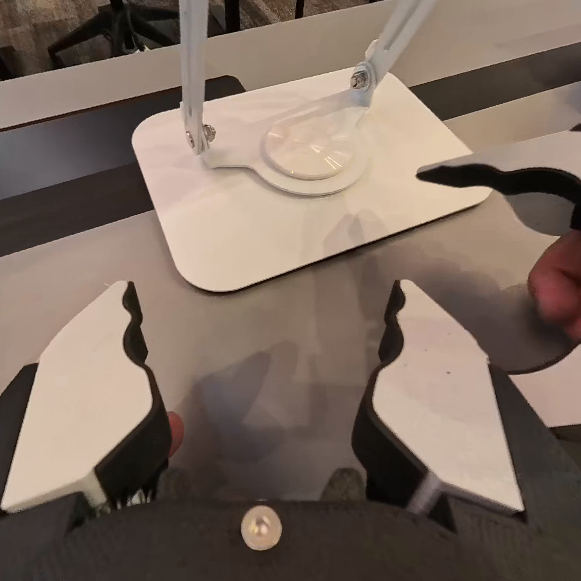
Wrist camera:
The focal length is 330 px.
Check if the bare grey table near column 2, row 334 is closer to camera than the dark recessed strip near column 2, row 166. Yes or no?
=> yes
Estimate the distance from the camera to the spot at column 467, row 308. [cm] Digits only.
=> 19.6
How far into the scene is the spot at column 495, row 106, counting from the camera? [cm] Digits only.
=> 29.1
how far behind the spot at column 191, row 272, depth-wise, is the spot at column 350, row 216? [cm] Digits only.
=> 3.0
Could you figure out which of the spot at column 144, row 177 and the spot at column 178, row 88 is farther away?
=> spot at column 178, row 88
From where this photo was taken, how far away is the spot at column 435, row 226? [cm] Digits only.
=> 22.4
